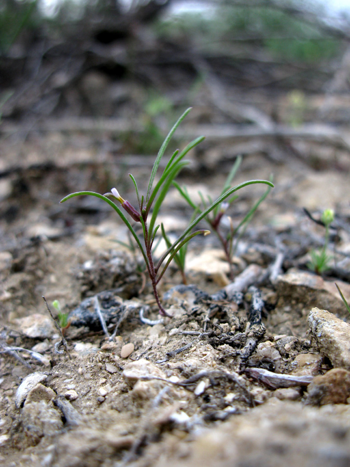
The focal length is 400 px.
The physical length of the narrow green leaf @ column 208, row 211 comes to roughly 0.037 m.
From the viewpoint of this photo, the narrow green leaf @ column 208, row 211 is 0.106 m away.
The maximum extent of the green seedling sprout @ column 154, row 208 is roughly 0.056 m.
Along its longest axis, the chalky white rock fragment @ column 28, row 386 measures 0.011 m.
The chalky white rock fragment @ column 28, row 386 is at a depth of 0.104 m.
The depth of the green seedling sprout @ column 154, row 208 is 0.102 m.
